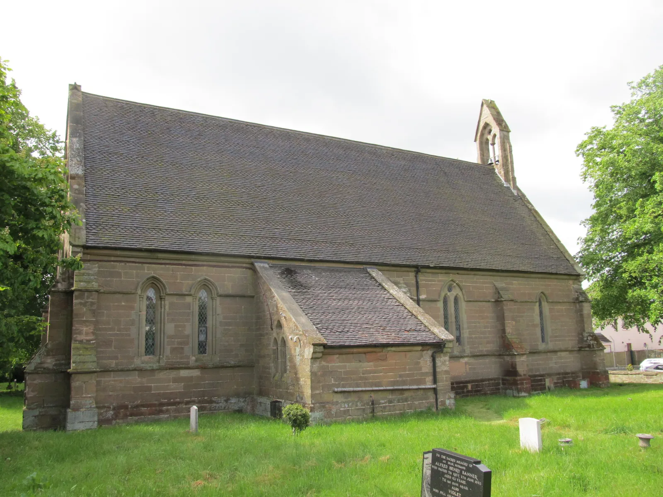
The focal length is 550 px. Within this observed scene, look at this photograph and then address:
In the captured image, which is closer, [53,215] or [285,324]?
[53,215]

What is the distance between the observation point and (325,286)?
58.2ft

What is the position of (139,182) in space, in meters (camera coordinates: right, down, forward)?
(-6.42, -2.22, 18.38)

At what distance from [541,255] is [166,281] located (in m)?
16.7

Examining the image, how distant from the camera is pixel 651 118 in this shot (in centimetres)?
2512

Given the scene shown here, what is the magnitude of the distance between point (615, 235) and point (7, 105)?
25319mm

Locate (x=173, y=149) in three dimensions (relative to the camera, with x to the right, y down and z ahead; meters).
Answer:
(-5.88, -3.69, 20.48)

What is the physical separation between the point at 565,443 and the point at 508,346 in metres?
11.5

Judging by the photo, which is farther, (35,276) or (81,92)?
(81,92)

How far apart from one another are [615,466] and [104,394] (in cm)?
1253

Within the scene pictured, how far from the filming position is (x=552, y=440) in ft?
36.4

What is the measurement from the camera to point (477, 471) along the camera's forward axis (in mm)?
6082

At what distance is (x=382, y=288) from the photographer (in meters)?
18.8

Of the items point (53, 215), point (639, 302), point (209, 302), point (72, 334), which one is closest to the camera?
point (53, 215)

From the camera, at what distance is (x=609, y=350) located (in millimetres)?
56562

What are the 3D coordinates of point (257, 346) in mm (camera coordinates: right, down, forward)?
(-2368, 3120, 17531)

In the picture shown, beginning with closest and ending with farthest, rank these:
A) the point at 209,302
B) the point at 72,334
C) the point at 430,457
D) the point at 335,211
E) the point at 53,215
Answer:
the point at 430,457, the point at 53,215, the point at 72,334, the point at 209,302, the point at 335,211

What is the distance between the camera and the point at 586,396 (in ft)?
64.9

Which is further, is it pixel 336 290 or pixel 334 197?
pixel 334 197

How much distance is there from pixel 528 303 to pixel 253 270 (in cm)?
1232

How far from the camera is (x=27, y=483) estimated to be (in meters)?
8.46

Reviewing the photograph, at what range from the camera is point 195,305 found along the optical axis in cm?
1705

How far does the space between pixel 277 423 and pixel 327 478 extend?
18.8 ft
